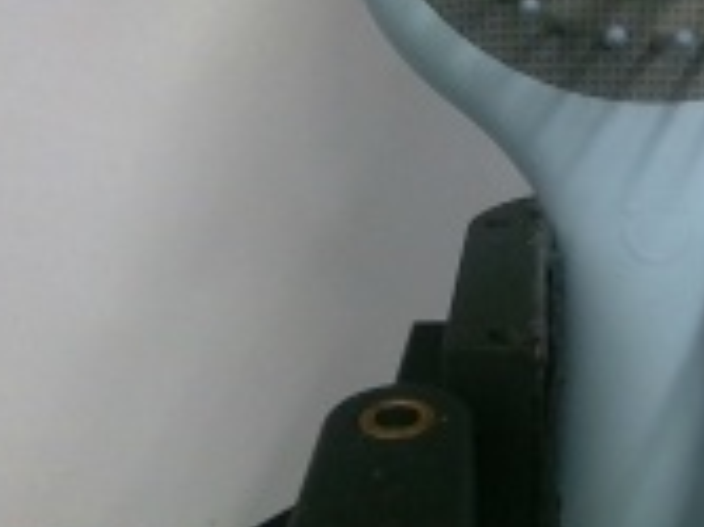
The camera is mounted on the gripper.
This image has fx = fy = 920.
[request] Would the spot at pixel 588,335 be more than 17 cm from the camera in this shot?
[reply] no
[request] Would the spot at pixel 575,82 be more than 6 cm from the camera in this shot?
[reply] yes
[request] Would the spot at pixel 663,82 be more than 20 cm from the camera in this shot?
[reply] no
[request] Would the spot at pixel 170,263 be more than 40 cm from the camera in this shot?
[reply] no
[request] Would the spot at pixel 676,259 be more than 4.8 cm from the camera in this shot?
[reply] yes
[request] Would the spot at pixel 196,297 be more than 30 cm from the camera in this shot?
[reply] no
